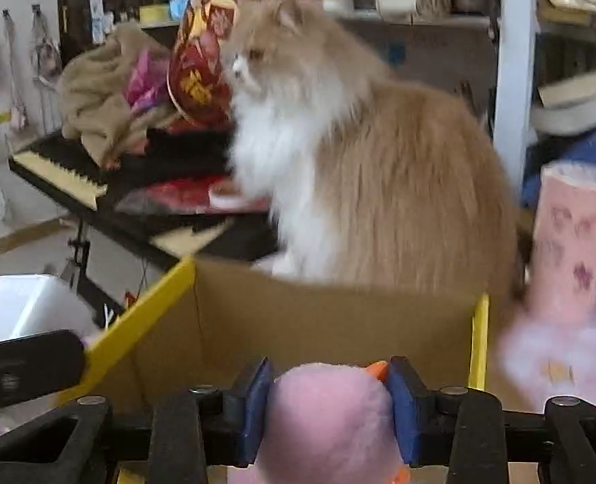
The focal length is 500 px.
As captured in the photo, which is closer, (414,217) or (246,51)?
(414,217)

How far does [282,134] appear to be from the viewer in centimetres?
51.6

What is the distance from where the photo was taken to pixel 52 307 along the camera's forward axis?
153 millimetres

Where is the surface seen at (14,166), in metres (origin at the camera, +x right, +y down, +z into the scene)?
(-0.734, -0.193, 1.165)

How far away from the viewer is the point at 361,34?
922mm

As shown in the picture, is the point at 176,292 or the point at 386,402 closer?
the point at 386,402

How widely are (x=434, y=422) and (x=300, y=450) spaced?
3.5cm

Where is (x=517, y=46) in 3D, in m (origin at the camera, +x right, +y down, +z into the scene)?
(0.259, -0.235, 0.538)

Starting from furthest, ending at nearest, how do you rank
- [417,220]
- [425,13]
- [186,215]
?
[186,215] > [425,13] > [417,220]

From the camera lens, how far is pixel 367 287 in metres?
0.370

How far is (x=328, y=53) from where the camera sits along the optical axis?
492mm

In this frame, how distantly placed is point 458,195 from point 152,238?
0.427m

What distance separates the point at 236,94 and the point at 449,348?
1.140 ft

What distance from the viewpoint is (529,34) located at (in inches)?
20.66

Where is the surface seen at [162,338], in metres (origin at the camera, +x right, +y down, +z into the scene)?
(-0.104, 0.073, 0.376)

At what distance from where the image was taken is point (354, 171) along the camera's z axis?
0.485m

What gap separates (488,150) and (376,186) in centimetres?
12.2

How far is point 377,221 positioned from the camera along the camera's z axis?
469 mm

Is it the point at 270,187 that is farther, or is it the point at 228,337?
the point at 270,187

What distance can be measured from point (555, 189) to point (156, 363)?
0.401 m

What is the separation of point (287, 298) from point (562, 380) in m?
0.271

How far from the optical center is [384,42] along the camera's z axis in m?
0.982

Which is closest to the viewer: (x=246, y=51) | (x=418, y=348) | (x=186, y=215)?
(x=418, y=348)
